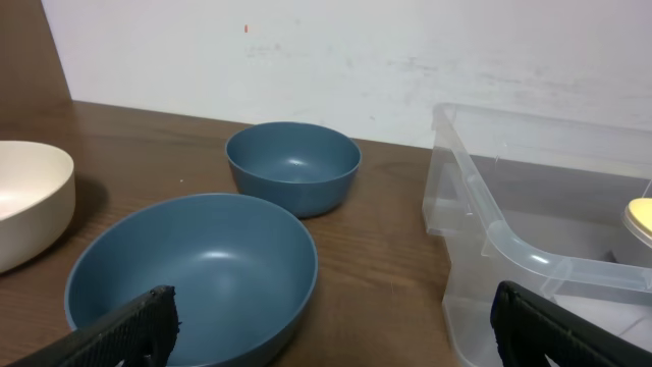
forward distance from the gripper tips along the tool axis to the container near [537, 178]: 31.0 cm.
the white bowl near [37, 177] lateral displacement from the gripper axis: 31.2 cm left.
fingers to the white bowl near [37, 177] forward along the gripper's axis: 24.6 cm.
sideways offset of the container near [537, 178] from fingertips: 26.7 cm right.
